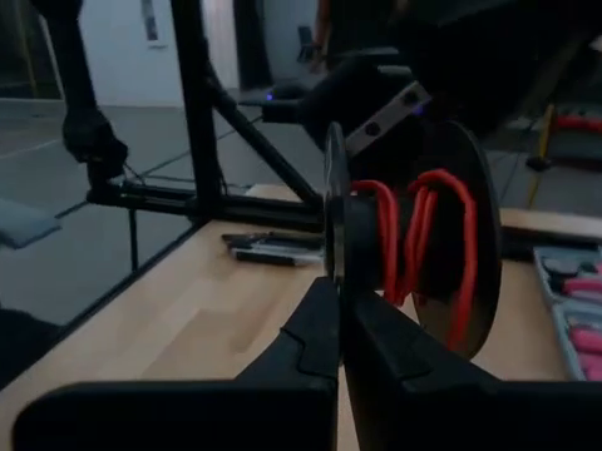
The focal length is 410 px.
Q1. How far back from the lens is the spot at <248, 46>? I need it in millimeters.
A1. 5114mm.

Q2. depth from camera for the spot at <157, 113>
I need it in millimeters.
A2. 5123mm.

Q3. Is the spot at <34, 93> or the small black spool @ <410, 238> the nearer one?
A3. The small black spool @ <410, 238>.

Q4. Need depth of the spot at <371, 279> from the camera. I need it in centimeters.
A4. 12.2cm.

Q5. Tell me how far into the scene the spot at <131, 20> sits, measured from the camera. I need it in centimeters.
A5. 478.7cm.

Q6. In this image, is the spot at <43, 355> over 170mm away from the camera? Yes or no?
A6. Yes.

